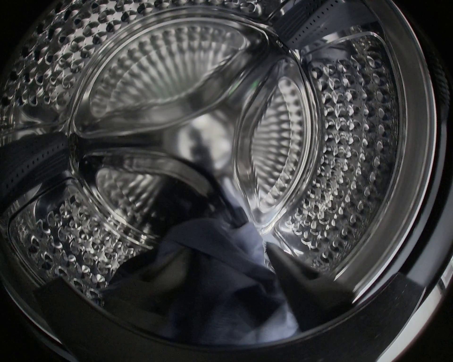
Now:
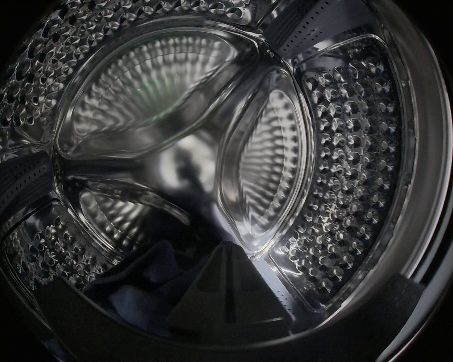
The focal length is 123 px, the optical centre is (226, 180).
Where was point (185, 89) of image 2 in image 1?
[204, 73]
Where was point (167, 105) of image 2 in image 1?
[189, 87]
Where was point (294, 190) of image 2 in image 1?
[299, 170]
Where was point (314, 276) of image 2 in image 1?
[316, 247]
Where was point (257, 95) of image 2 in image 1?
[267, 81]
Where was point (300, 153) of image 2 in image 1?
[305, 136]
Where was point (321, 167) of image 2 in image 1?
[324, 149]
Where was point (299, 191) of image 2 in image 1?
[303, 171]
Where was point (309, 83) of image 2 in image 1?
[315, 72]
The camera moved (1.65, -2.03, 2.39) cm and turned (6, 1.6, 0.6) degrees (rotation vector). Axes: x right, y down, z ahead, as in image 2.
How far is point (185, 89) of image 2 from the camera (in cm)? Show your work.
Match in image 1: (204, 73)
Lens distortion: too large to triangulate
Estimated depth ≈ 13.4 cm
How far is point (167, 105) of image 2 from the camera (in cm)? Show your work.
Match in image 1: (189, 87)
Lens distortion: too large to triangulate
Estimated depth ≈ 13.2 cm
